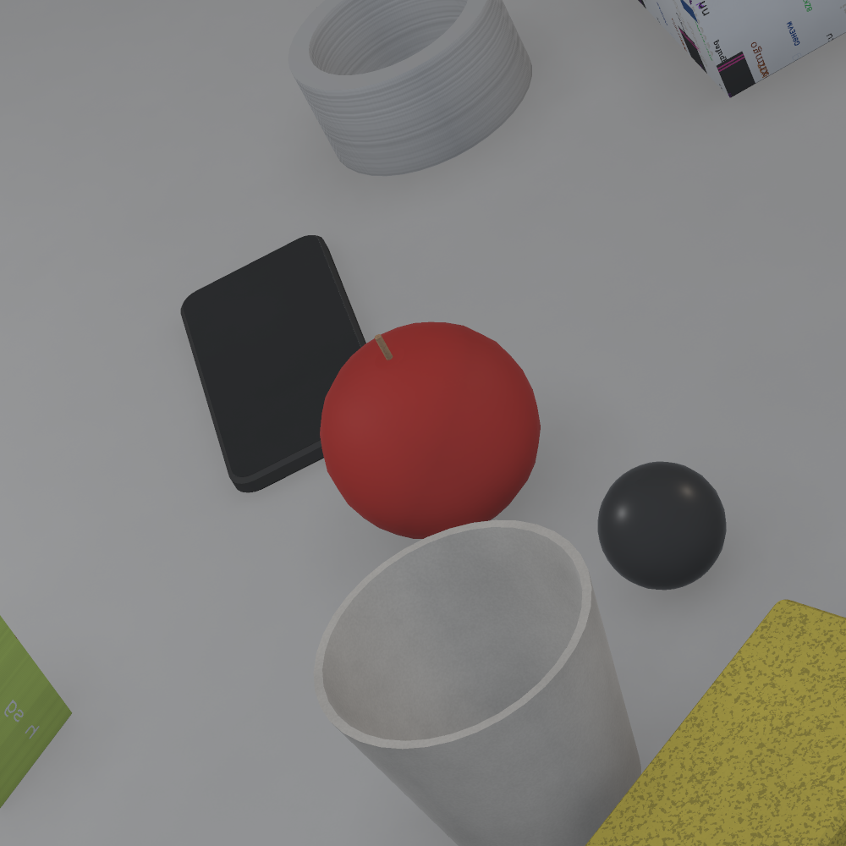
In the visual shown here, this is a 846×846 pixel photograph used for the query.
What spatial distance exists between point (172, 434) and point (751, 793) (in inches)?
14.74

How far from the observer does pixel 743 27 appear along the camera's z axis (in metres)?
1.082

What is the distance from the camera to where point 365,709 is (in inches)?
32.83

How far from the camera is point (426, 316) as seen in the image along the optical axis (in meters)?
1.074

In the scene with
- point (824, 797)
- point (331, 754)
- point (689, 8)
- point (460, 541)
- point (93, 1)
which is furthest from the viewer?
point (93, 1)

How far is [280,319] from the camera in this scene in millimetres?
1100

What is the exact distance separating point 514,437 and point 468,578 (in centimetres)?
9.6

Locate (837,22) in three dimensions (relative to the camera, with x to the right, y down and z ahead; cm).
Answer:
(16.9, -16.3, 109.4)

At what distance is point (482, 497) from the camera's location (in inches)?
36.73

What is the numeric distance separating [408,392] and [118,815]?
0.586 feet

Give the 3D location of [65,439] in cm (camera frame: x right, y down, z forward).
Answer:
(-14.9, 0.7, 111.5)

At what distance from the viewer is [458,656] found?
86.2 centimetres

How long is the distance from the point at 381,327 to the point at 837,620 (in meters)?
0.311

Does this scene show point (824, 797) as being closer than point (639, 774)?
Yes

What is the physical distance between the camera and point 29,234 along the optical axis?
1250mm

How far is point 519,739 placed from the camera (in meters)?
0.782
